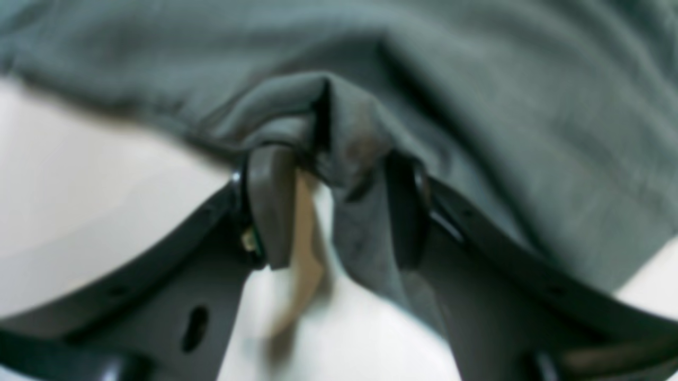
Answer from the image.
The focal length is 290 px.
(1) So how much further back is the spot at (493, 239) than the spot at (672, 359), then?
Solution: 2.9 cm
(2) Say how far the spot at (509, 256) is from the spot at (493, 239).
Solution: 0.6 cm
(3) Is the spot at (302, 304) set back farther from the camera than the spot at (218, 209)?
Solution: yep
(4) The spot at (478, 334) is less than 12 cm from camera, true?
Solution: yep
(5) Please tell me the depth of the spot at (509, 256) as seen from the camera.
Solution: 6.3 cm
